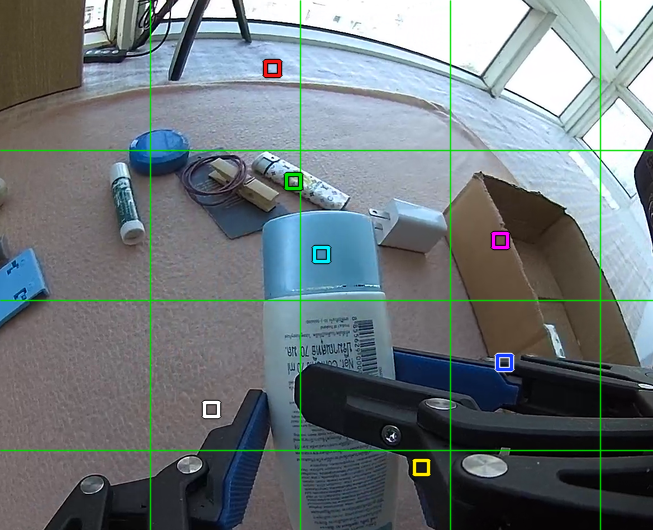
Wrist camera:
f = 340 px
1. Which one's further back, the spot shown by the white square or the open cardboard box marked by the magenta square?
The open cardboard box marked by the magenta square is the farther one.
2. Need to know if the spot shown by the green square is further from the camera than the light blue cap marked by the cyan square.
Yes
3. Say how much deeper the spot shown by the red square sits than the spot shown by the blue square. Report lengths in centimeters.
30.2 cm more distance.
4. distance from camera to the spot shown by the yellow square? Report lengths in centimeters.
Somewhere near 6.2 cm.
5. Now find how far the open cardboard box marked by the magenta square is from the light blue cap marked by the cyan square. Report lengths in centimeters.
About 18.1 cm apart.
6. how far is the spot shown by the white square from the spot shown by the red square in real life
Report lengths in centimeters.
roughly 43.1 cm
